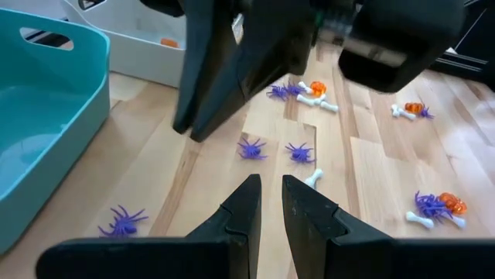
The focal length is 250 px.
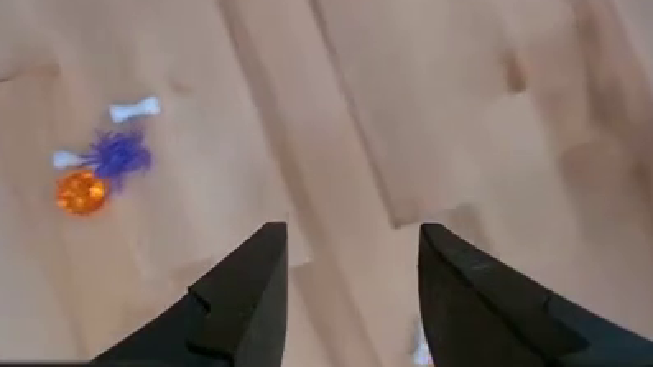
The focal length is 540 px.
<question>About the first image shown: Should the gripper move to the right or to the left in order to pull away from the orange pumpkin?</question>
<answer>Left.</answer>
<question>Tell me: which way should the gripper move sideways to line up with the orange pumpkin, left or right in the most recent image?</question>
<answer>Left.</answer>
